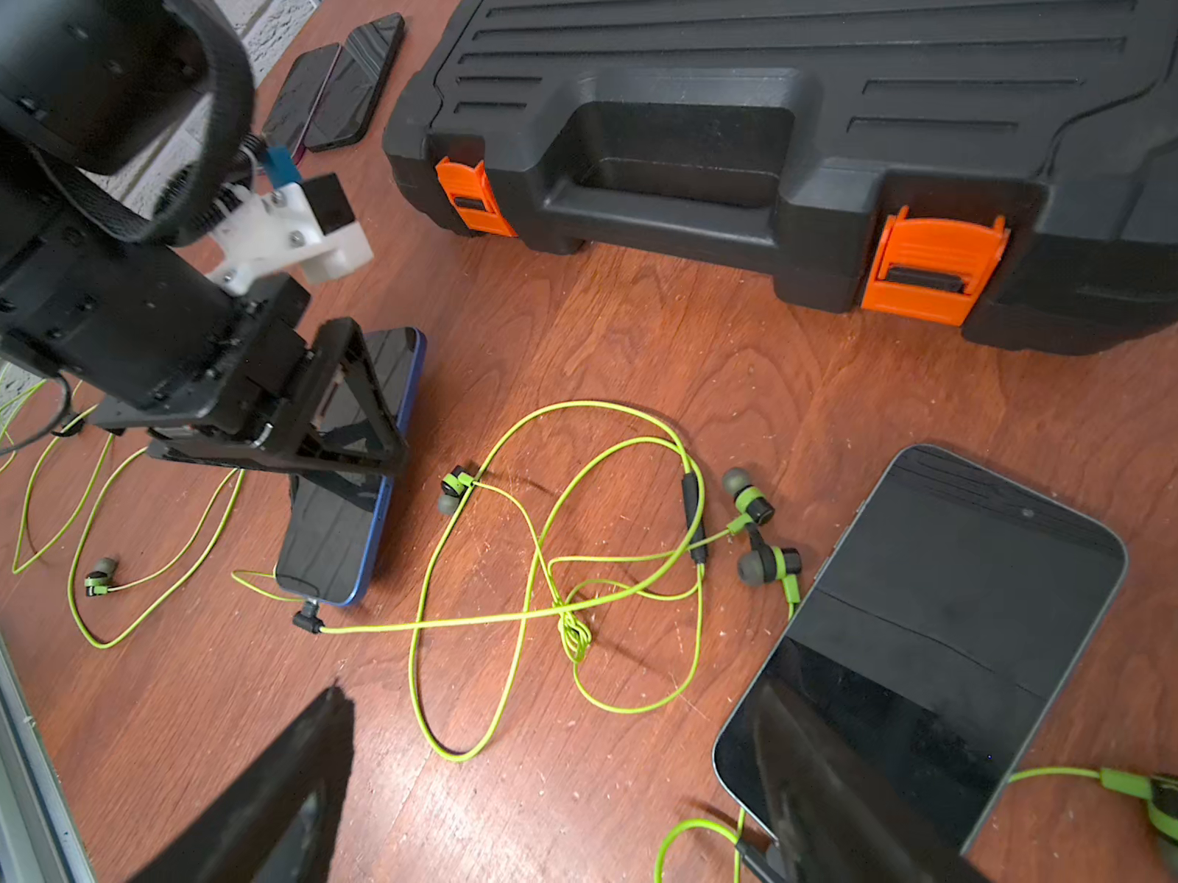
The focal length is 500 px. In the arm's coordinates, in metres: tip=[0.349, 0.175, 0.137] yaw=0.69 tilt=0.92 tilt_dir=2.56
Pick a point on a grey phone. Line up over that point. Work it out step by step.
Grey phone: at (944, 611)
Going straight down, the gripper lands at: (668, 688)
Error right in the image ≈ 0.099 m
Error up in the image ≈ 0.026 m
Image right, in the arm's axes = (cos(yaw), sin(yaw)) = (cos(0.69), sin(0.69)) = (0.771, 0.637)
Image up, in the arm's axes = (-sin(yaw), cos(yaw)) = (-0.637, 0.771)
Move = error right × image right + error up × image up = 0.099 × (0.771, 0.637) + 0.026 × (-0.637, 0.771) = (0.060, 0.083) m
Target = tip + move = (0.349, 0.175) + (0.060, 0.083) = (0.409, 0.258) m
Distance to move = √(0.060² + 0.083²) = 0.102 m
Lined up to begin with (within 0.02 m)? 0.102 ≥ 0.02, so no
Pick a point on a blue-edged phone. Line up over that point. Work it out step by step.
Blue-edged phone: at (331, 550)
Going straight down, the gripper lands at: (668, 688)
Error right in the image ≈ -0.172 m
Error up in the image ≈ 0.059 m
Image right, in the arm's axes = (cos(yaw), sin(yaw)) = (cos(0.69), sin(0.69)) = (0.771, 0.637)
Image up, in the arm's axes = (-sin(yaw), cos(yaw)) = (-0.637, 0.771)
Move = error right × image right + error up × image up = -0.172 × (0.771, 0.637) + 0.059 × (-0.637, 0.771) = (-0.170, -0.064) m
Target = tip + move = (0.349, 0.175) + (-0.170, -0.064) = (0.179, 0.111) m
Distance to move = √((-0.170)² + (-0.064)²) = 0.182 m
Lined up to begin with (within 0.02 m)? 0.182 ≥ 0.02, so no
